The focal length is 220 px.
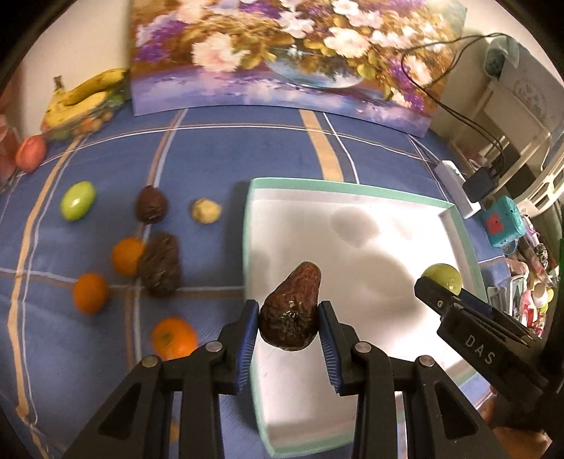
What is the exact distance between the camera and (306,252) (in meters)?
0.20

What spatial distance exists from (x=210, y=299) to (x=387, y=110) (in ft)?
1.42

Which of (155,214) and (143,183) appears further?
(143,183)

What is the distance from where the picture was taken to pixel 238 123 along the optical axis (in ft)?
0.88

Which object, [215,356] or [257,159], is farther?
[257,159]

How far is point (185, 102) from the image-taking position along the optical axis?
0.879 feet

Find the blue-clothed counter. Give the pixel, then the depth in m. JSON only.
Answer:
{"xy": [219, 148], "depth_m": 0.237}

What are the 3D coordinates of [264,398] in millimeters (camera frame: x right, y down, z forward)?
(-17, 117, 140)

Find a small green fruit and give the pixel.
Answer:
(78, 200)

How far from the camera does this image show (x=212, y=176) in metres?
0.22

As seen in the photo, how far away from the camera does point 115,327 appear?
5.43 inches

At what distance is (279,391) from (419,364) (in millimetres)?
121

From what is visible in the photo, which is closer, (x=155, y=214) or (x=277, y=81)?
(x=155, y=214)

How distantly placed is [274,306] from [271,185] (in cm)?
12.6

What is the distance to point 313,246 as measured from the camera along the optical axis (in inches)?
8.03

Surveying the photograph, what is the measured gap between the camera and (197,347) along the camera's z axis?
5.42 inches

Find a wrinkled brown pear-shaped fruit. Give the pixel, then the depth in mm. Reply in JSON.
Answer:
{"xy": [291, 311], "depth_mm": 108}

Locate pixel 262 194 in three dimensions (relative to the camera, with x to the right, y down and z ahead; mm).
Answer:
(-22, -52, 204)

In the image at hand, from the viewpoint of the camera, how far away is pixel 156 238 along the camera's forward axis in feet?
0.53

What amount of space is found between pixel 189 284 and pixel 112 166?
8.04 inches
